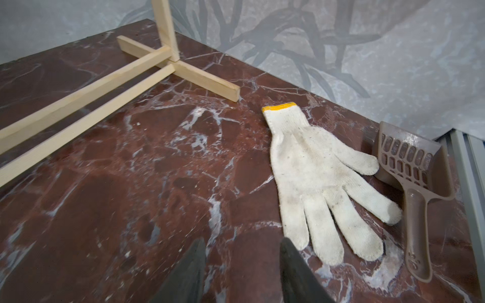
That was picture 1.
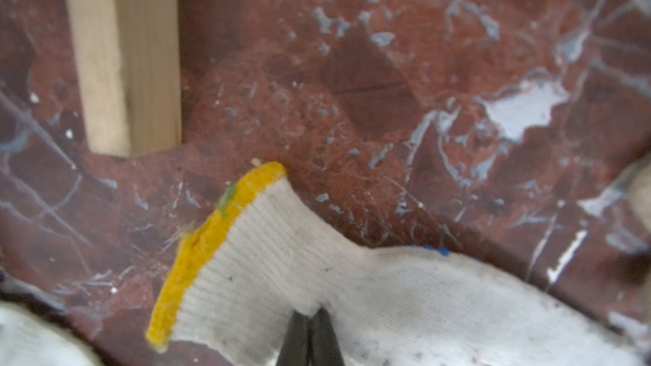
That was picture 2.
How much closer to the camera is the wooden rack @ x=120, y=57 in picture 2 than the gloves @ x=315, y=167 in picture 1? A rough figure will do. 16 cm.
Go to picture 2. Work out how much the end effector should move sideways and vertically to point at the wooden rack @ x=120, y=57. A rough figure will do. Left by 5 cm; up by 9 cm.
